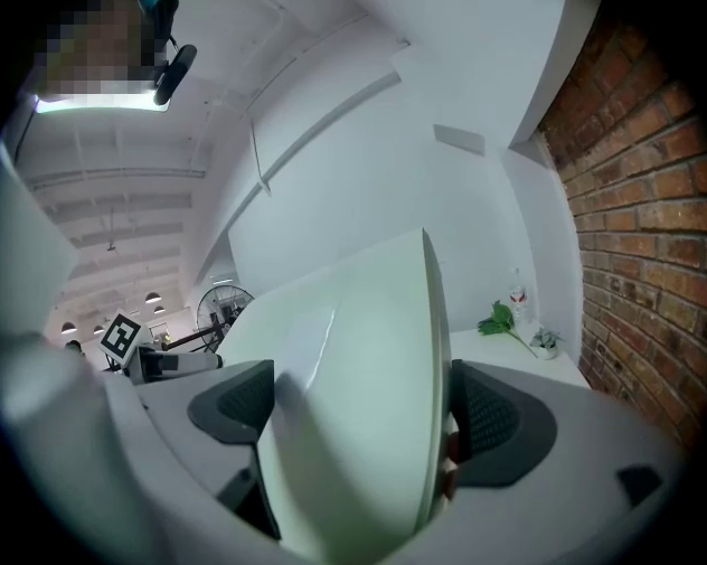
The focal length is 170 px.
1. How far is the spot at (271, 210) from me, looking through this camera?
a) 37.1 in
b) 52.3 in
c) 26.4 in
b
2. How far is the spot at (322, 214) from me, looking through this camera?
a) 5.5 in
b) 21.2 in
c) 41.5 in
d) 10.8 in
c
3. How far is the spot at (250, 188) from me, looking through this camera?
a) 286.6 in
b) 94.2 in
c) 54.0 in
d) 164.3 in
c
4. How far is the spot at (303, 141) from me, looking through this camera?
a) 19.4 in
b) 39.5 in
b
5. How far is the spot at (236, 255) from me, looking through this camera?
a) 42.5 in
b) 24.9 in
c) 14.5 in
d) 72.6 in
d
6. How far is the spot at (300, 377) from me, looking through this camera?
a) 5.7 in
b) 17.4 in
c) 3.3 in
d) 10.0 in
c
